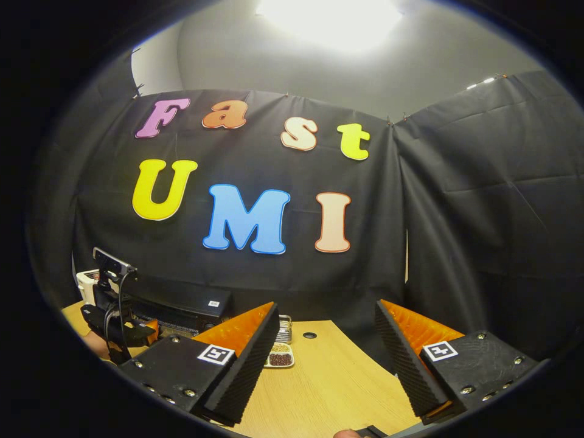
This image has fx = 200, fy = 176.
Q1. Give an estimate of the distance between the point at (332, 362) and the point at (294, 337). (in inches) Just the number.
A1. 8.1

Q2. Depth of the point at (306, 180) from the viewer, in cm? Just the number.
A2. 88.7

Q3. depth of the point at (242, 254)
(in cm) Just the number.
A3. 78.9

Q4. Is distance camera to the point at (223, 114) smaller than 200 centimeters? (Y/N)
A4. Y

